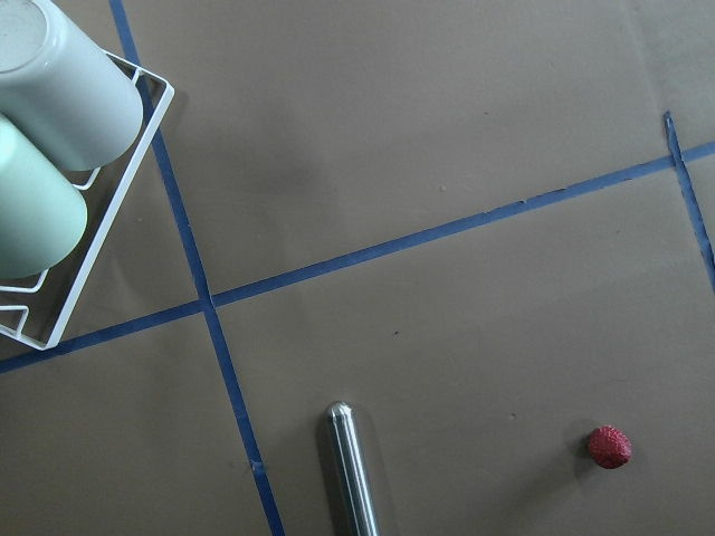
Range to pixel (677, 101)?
Roughly 42.7 centimetres from the viewpoint.

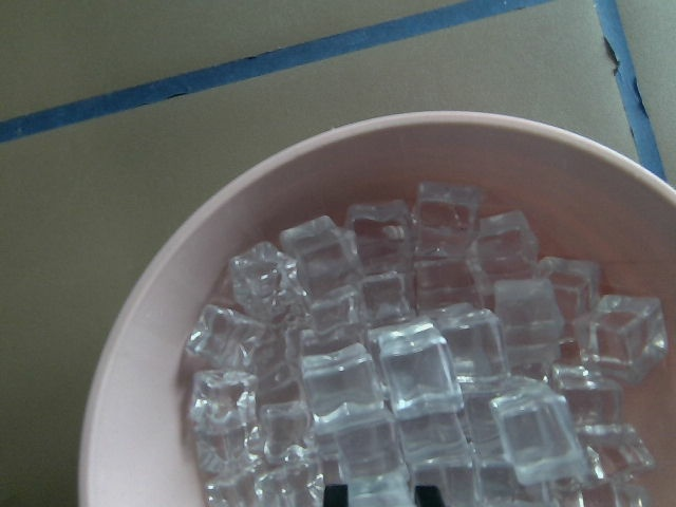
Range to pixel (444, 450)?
Roughly 17.0 centimetres from the viewpoint.

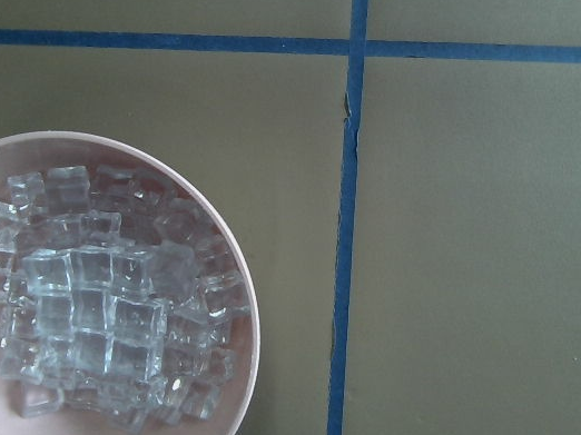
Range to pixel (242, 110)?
Roughly 34.2 centimetres from the viewpoint.

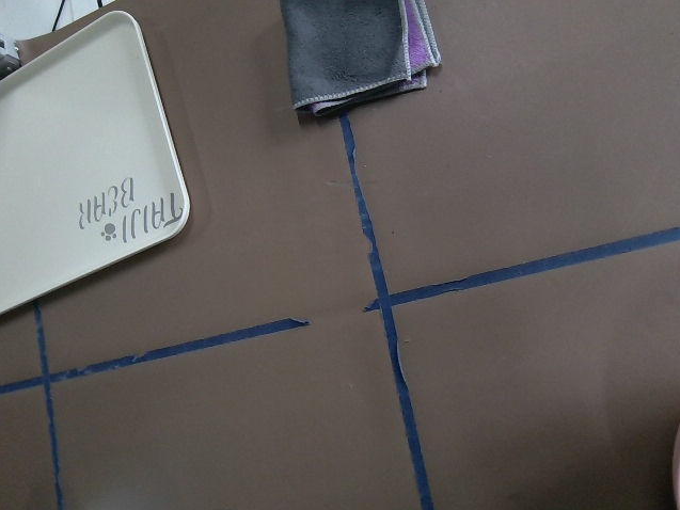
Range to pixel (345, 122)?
Roughly 45.8 centimetres from the viewpoint.

